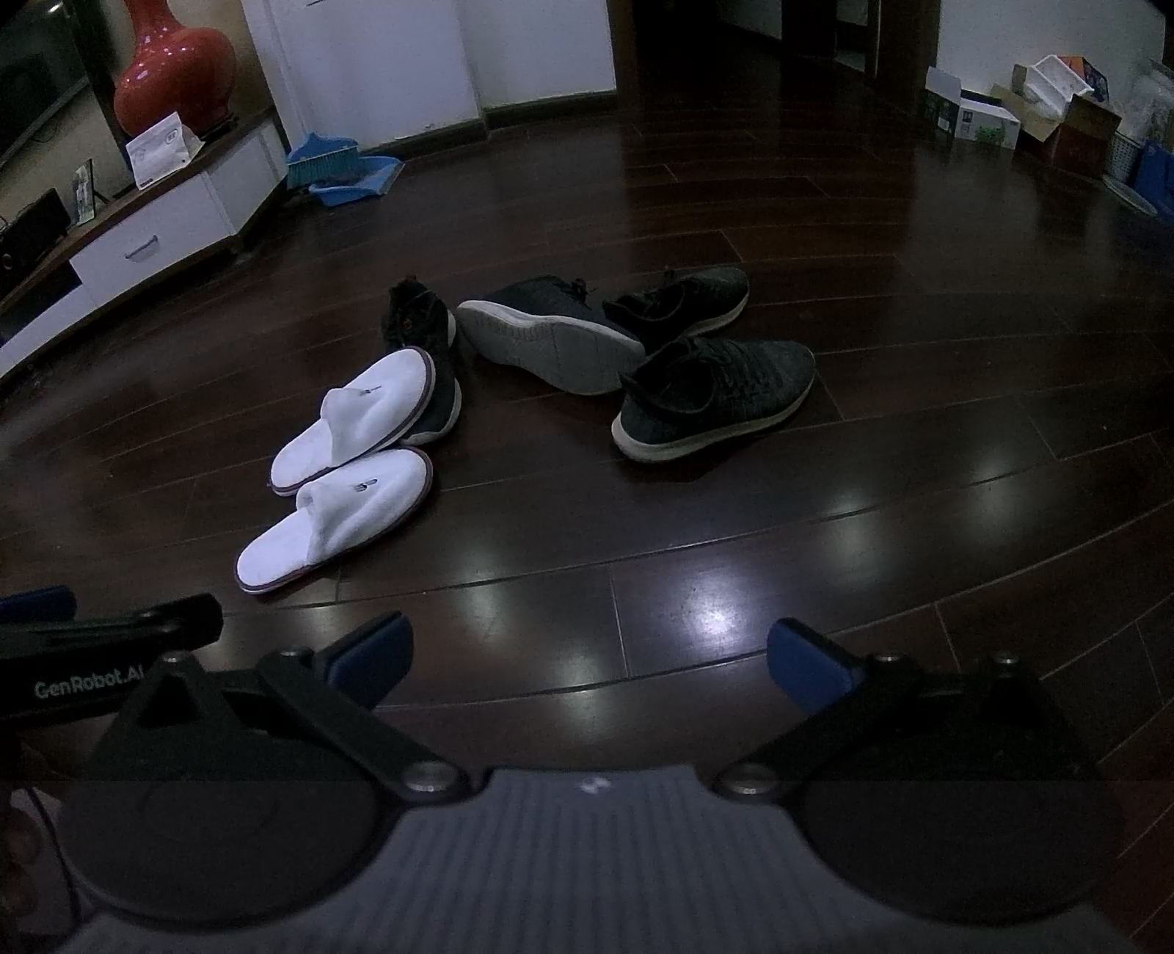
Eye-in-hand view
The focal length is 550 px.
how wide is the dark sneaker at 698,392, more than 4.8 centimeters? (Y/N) Y
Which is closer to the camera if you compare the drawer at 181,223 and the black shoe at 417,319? The black shoe is nearer.
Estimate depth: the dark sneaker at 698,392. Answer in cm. The dark sneaker at 698,392 sits about 53.2 centimeters away.
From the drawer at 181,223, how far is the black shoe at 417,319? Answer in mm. It's about 949 millimeters.
